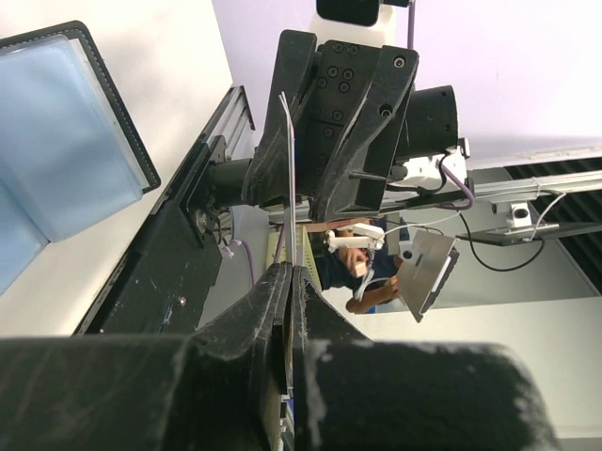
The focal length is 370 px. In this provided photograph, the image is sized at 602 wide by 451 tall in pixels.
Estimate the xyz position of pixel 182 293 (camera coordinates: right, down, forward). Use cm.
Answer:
(-13.0, 6.8, 38.8)

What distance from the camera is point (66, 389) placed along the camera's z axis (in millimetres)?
31

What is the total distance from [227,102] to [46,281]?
0.481m

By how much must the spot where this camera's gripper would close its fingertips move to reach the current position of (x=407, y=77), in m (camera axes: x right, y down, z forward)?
(0.062, -0.100, 0.054)

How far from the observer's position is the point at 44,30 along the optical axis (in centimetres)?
18.3

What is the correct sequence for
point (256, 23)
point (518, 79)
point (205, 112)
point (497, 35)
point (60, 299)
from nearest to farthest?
point (60, 299) → point (205, 112) → point (256, 23) → point (497, 35) → point (518, 79)

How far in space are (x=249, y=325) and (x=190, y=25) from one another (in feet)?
1.725

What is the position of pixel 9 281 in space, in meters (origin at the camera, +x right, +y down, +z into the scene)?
(-0.153, 0.027, 0.188)

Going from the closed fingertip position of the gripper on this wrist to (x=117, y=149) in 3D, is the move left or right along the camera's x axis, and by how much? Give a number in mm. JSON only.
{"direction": "left", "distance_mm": 107}

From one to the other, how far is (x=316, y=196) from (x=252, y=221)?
536mm

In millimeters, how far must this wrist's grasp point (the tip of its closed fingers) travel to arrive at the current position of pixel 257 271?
556

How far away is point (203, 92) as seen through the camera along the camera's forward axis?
0.522m

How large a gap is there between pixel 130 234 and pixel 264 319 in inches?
10.51

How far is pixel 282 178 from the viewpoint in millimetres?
205

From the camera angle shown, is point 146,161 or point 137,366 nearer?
point 137,366

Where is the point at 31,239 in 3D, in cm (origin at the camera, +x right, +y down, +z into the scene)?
(-15.3, 0.6, 20.3)

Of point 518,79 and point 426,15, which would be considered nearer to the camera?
point 426,15

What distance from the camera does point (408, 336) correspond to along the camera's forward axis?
264.6cm

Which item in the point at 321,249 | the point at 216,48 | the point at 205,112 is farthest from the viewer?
the point at 321,249

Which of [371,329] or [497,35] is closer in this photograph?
[497,35]

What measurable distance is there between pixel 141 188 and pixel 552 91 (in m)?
0.890

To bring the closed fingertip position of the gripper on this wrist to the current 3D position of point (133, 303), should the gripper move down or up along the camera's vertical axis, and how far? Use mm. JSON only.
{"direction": "down", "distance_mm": 47}

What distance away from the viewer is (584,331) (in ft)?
8.219

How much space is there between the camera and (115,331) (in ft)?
0.922

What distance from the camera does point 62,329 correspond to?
230 millimetres

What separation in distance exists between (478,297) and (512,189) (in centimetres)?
230.0

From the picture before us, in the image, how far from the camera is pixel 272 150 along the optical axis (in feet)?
0.622
